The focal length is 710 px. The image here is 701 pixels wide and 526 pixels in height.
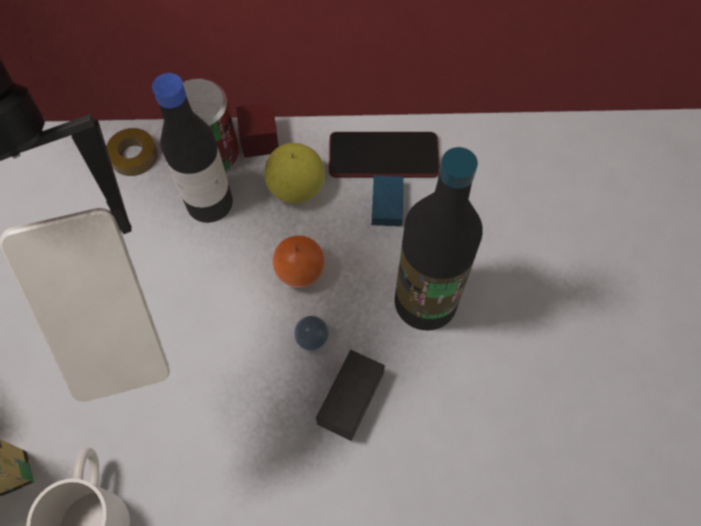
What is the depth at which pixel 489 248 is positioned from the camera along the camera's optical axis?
88.9 centimetres

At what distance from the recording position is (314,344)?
80.5 cm

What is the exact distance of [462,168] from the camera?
1.917 feet

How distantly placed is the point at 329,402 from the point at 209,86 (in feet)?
1.319

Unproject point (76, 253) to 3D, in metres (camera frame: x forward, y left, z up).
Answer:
(0.492, 0.188, 0.006)

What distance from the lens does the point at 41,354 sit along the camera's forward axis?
832 mm

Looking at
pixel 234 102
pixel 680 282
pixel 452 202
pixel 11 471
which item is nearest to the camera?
pixel 452 202

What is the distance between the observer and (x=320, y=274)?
0.845m

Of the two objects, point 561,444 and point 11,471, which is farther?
point 561,444

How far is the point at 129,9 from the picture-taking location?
4.059 ft

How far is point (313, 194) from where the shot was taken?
2.903 ft

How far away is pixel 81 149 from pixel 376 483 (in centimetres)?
48.6

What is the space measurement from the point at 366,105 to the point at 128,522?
3.258 ft

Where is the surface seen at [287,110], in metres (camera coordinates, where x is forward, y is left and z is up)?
(1.503, 0.132, 0.320)

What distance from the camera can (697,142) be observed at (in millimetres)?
956

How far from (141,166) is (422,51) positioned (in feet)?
2.127

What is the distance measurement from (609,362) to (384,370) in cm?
26.2

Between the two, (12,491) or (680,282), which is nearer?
(12,491)

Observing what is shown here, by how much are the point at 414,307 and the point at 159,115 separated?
0.931 meters

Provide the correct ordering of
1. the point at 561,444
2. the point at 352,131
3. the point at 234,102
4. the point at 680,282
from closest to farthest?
the point at 561,444
the point at 680,282
the point at 352,131
the point at 234,102

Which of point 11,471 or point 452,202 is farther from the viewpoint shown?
point 11,471

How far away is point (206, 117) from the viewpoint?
2.758 feet

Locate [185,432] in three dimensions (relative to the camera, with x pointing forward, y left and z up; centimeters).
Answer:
(79.3, 18.3, -18.8)
